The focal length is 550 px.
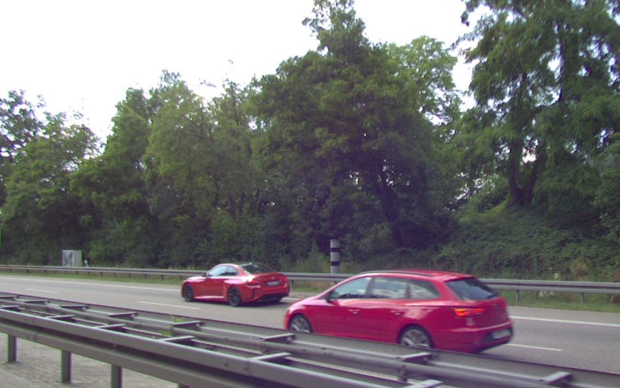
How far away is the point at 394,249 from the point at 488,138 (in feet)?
23.9

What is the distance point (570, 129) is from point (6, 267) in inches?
2162

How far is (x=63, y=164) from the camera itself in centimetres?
4722

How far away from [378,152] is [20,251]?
47.6 metres

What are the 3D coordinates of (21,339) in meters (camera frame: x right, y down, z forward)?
(-5.76, 2.86, 11.35)

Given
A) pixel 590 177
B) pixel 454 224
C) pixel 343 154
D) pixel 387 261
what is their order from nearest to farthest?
1. pixel 590 177
2. pixel 343 154
3. pixel 454 224
4. pixel 387 261

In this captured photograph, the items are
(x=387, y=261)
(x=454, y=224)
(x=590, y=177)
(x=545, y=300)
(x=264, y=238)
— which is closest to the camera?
(x=545, y=300)

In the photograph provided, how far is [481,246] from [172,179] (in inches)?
716

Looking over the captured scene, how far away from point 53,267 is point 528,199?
1680 inches

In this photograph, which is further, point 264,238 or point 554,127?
point 264,238

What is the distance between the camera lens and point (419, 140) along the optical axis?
23.9 m

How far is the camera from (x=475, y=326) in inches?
291

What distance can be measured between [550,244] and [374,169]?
8103 millimetres

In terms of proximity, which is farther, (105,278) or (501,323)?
(105,278)

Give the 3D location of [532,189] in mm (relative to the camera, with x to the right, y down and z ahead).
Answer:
(10511, -240, 25040)

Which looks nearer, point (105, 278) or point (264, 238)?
point (264, 238)

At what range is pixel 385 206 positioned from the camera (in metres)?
24.4

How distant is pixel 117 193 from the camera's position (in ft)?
136

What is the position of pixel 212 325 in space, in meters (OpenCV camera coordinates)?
(-2.45, 3.28, 13.98)

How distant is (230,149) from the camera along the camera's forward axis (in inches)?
1150

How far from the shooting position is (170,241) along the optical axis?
38.3m

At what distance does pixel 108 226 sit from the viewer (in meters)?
46.2

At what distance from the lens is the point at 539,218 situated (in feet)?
75.1
